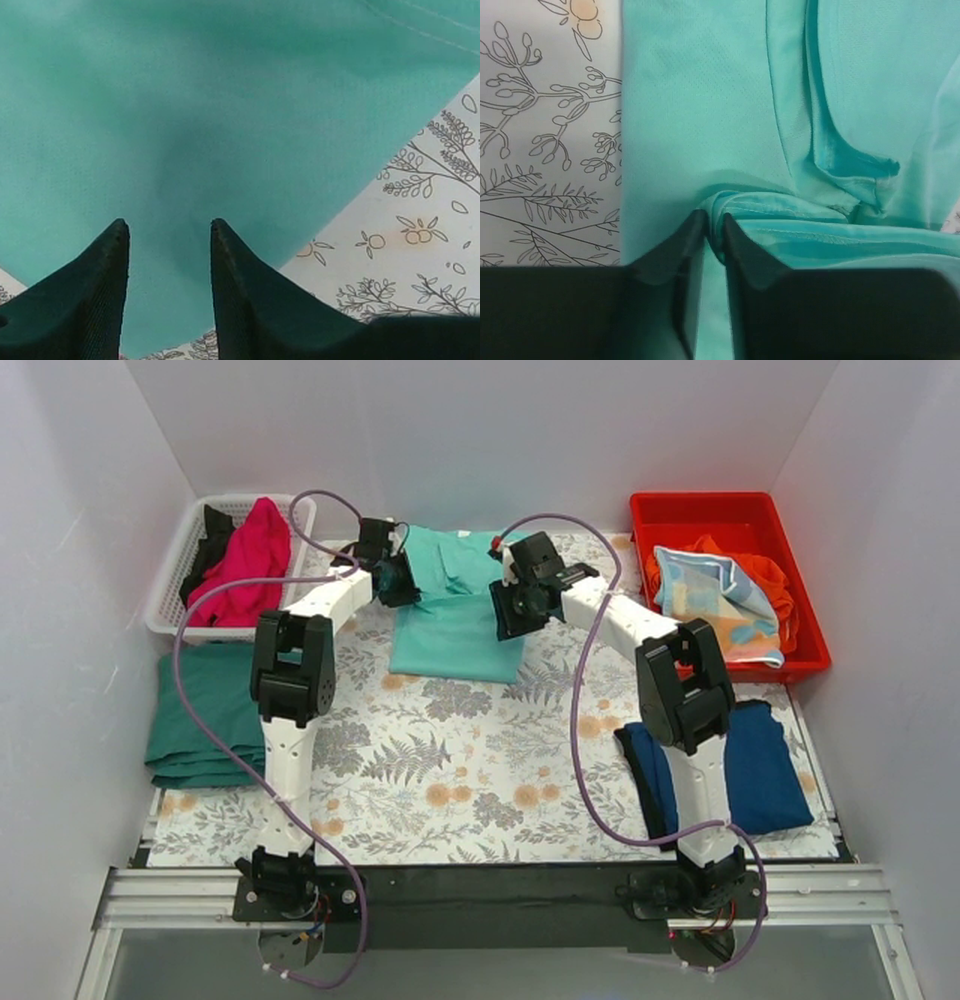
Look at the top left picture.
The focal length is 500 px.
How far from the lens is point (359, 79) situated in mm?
166

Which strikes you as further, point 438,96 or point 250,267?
point 438,96

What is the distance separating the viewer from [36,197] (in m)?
0.189

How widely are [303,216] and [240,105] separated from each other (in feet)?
0.149

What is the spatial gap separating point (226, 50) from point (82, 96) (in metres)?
0.055

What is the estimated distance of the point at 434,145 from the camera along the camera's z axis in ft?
0.604

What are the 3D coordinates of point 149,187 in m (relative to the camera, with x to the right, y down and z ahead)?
(-0.034, 0.003, 0.184)

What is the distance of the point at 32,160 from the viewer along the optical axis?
0.604 feet

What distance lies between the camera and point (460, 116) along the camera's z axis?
7.12 inches

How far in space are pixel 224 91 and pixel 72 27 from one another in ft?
0.188

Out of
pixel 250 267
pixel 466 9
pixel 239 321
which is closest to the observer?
pixel 239 321

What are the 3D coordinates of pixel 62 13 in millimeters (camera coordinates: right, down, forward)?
(-61, -58, 165)

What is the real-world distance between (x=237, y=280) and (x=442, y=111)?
0.381 ft

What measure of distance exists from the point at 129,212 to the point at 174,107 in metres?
0.044

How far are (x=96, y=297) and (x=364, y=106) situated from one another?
11.4 cm

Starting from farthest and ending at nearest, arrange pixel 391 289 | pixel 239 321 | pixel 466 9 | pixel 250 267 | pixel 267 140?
pixel 391 289 > pixel 267 140 > pixel 466 9 > pixel 250 267 > pixel 239 321

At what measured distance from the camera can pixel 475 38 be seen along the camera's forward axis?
15.9cm

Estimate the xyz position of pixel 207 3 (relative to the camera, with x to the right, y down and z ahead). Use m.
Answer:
(-0.011, -0.058, 0.162)

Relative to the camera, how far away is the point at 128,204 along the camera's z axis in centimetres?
18.7

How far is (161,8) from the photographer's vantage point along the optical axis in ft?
0.535

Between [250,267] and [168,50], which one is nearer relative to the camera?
[250,267]

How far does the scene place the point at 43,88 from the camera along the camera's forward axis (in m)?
0.176

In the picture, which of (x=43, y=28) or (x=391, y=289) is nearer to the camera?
(x=43, y=28)
